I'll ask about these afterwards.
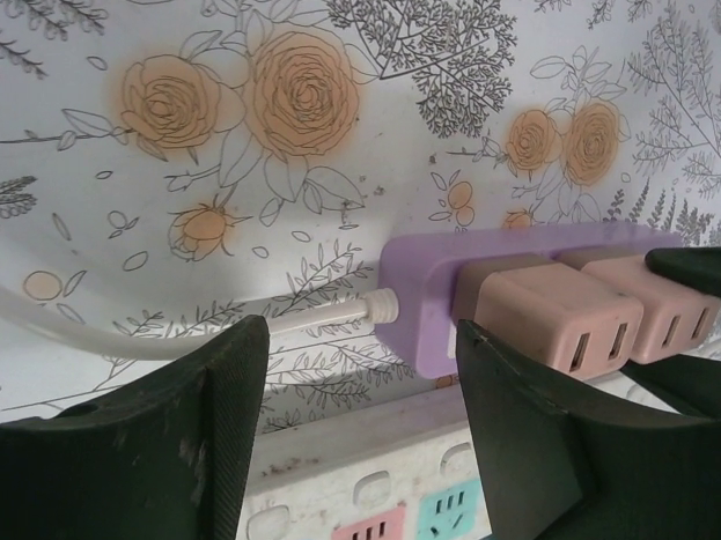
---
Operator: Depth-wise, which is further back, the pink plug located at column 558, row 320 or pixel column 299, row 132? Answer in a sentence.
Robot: Between pixel column 299, row 132 and the pink plug located at column 558, row 320, the one that lies farther from the camera is pixel column 299, row 132.
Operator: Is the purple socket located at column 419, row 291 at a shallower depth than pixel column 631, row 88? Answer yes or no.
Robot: Yes
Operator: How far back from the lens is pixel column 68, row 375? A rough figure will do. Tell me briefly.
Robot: The depth of pixel column 68, row 375 is 14 centimeters.
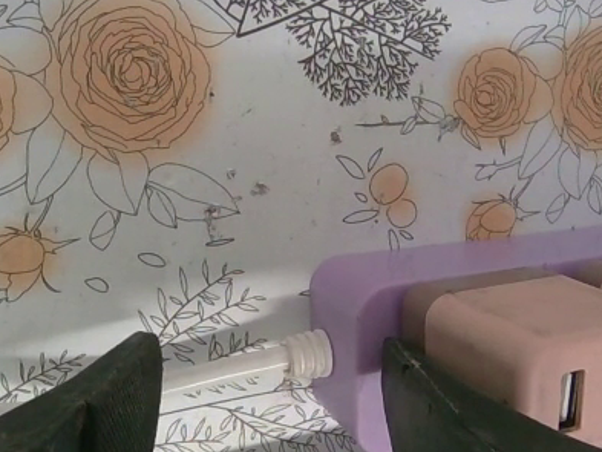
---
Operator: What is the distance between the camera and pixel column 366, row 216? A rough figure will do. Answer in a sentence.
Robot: Along the camera's viewing axis, pixel column 366, row 216 is 18 centimeters out.
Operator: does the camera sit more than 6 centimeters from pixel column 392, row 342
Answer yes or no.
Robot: Yes
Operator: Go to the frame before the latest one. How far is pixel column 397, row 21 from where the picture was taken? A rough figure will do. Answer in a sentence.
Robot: The estimated depth of pixel column 397, row 21 from the camera is 16 centimeters.
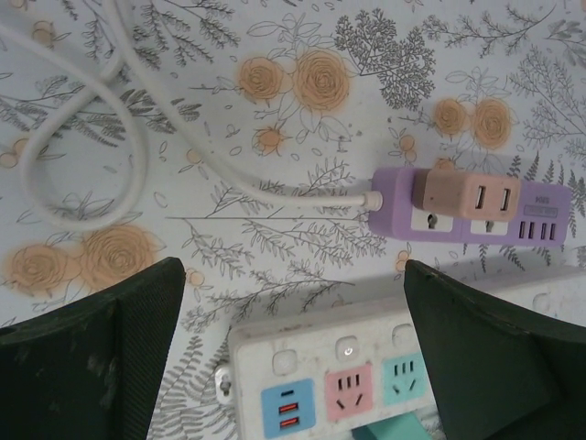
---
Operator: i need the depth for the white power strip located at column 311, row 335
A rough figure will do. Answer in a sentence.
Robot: Relative to the camera, the white power strip located at column 311, row 335 sits at a depth of 22 centimeters.
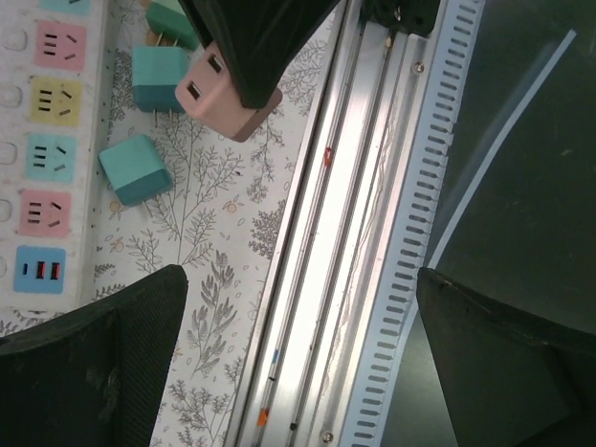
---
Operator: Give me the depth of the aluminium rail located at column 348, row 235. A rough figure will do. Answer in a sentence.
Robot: Seen from the camera, the aluminium rail located at column 348, row 235 lies at a depth of 34 centimeters.
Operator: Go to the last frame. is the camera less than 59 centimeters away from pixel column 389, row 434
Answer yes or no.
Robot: Yes
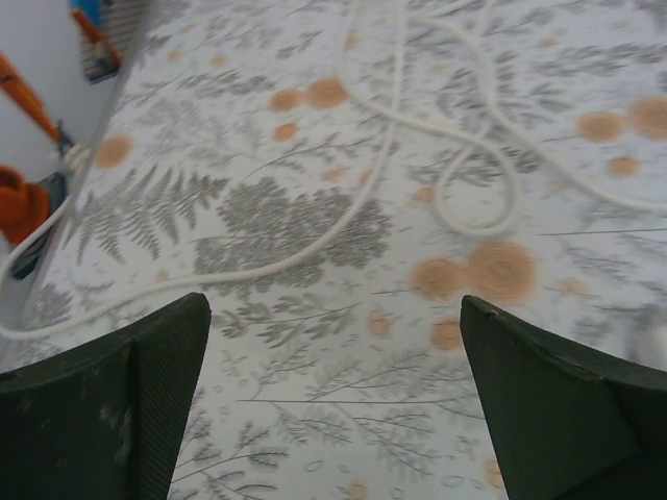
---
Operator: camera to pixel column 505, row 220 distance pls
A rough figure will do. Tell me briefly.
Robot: Pixel column 505, row 220 sits 29 centimeters from the camera.
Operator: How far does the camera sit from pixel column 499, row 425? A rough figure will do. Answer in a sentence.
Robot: The image puts pixel column 499, row 425 at a depth of 11 centimeters.
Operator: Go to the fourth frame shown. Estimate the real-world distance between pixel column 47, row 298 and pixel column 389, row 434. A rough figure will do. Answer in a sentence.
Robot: A string stretched from pixel column 47, row 298 to pixel column 389, row 434 would measure 32 centimeters.
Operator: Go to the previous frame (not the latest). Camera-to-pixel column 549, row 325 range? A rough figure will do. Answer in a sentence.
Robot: The estimated depth of pixel column 549, row 325 from the camera is 9 centimeters.
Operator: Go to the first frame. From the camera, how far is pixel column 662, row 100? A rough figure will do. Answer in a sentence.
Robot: Measured from the camera, pixel column 662, row 100 is 23 centimeters away.
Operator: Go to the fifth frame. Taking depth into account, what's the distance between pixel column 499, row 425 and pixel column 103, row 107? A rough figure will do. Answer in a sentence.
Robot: Measured point to point, pixel column 499, row 425 and pixel column 103, row 107 are 56 centimeters apart.
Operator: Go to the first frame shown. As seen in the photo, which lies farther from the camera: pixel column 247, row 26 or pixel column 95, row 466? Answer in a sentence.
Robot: Of pixel column 247, row 26 and pixel column 95, row 466, the one sitting further away is pixel column 247, row 26.
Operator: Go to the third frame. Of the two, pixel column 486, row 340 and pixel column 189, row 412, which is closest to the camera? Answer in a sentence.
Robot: In the depth comparison of pixel column 486, row 340 and pixel column 189, row 412, the closer one is pixel column 486, row 340.
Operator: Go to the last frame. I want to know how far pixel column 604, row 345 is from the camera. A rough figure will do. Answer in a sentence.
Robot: The camera is separated from pixel column 604, row 345 by 24 centimeters.
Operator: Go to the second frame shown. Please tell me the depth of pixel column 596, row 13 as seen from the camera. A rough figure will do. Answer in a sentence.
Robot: Pixel column 596, row 13 has a depth from the camera of 19 centimeters.
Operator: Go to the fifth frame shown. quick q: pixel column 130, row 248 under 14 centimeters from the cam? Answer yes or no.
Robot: No
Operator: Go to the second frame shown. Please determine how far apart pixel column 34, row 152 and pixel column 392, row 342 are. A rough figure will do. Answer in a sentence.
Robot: The Euclidean distance from pixel column 34, row 152 to pixel column 392, row 342 measures 10 centimeters.
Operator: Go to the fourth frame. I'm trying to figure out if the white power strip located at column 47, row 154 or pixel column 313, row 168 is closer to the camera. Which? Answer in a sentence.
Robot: Of the white power strip located at column 47, row 154 and pixel column 313, row 168, the one in front from the camera's view is the white power strip located at column 47, row 154.
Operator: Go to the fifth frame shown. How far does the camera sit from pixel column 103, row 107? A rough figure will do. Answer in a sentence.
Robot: Pixel column 103, row 107 lies at roughly 51 centimeters from the camera.
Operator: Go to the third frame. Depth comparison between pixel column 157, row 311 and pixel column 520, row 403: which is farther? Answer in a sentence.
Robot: Between pixel column 157, row 311 and pixel column 520, row 403, the one lying at greater depth is pixel column 157, row 311.
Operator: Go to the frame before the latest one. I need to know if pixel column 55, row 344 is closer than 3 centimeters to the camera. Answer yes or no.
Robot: No
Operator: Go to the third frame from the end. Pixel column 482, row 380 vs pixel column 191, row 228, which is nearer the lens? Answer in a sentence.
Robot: Of pixel column 482, row 380 and pixel column 191, row 228, the lower depth value goes to pixel column 482, row 380.
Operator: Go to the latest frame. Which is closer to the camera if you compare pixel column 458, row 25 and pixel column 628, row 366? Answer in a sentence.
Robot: Weighing pixel column 458, row 25 against pixel column 628, row 366 for camera distance, the nearer is pixel column 628, row 366.
